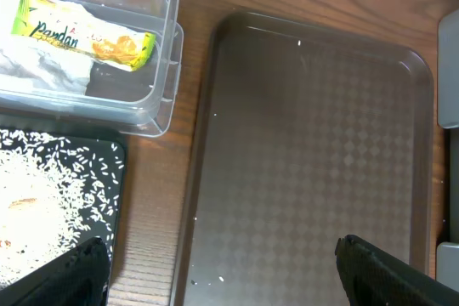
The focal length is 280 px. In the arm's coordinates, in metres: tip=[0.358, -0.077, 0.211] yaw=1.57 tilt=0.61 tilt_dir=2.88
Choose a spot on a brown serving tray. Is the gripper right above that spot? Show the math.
Brown serving tray: pixel (312, 167)
Spot straight below the gripper: (184, 209)
Gap right in the picture ≈ 0.153 m
Gap up in the picture ≈ 0.051 m
Picture right, in the arm's axes = (cos(yaw), sin(yaw)) = (cos(1.57), sin(1.57)) = (0.001, 1.000)
Picture up, in the arm's axes = (-sin(yaw), cos(yaw)) = (-1.000, 0.001)
Move = gap right · picture right + gap up · picture up = 0.153 · (0.001, 1.000) + 0.051 · (-1.000, 0.001) = (-0.051, 0.153) m
Target = tip + move = (0.358, -0.077) + (-0.051, 0.153) = (0.307, 0.076) m
Length of the move = √((-0.051)² + 0.153²) = 0.161 m
Lined up (within 0.02 m)? 0.161 ≥ 0.02, so no
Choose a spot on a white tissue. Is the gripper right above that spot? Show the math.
White tissue: pixel (8, 62)
Spot straight below the gripper: (184, 209)
Gap right in the picture ≈ -0.178 m
Gap up in the picture ≈ 0.144 m
Picture right, in the arm's axes = (cos(yaw), sin(yaw)) = (cos(1.57), sin(1.57)) = (0.001, 1.000)
Picture up, in the arm's axes = (-sin(yaw), cos(yaw)) = (-1.000, 0.001)
Move = gap right · picture right + gap up · picture up = -0.178 · (0.001, 1.000) + 0.144 · (-1.000, 0.001) = (-0.144, -0.178) m
Target = tip + move = (0.358, -0.077) + (-0.144, -0.178) = (0.214, -0.255) m
Length of the move = √((-0.144)² + (-0.178)²) = 0.229 m
Lined up (within 0.02 m)? 0.229 ≥ 0.02, so no
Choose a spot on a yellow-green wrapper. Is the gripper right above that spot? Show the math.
Yellow-green wrapper: pixel (57, 21)
Spot straight below the gripper: (184, 209)
Gap right in the picture ≈ -0.139 m
Gap up in the picture ≈ 0.195 m
Picture right, in the arm's axes = (cos(yaw), sin(yaw)) = (cos(1.57), sin(1.57)) = (0.001, 1.000)
Picture up, in the arm's axes = (-sin(yaw), cos(yaw)) = (-1.000, 0.001)
Move = gap right · picture right + gap up · picture up = -0.139 · (0.001, 1.000) + 0.195 · (-1.000, 0.001) = (-0.195, -0.139) m
Target = tip + move = (0.358, -0.077) + (-0.195, -0.139) = (0.163, -0.216) m
Length of the move = √((-0.195)² + (-0.139)²) = 0.239 m
Lined up (within 0.02 m)? 0.239 ≥ 0.02, so no
